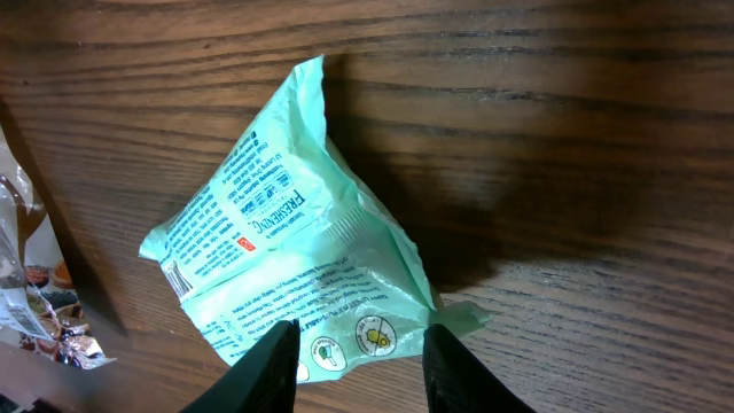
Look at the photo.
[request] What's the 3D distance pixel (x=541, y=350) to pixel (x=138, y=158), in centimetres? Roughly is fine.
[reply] 16 cm
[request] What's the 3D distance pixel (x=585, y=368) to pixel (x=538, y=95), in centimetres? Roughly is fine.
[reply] 8 cm
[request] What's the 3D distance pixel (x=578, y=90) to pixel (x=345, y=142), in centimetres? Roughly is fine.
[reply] 6 cm
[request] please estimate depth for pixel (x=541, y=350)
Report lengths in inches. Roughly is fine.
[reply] 4 in
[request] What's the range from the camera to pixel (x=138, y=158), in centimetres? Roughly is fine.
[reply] 15 cm
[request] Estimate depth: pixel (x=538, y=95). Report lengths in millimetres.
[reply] 80 mm
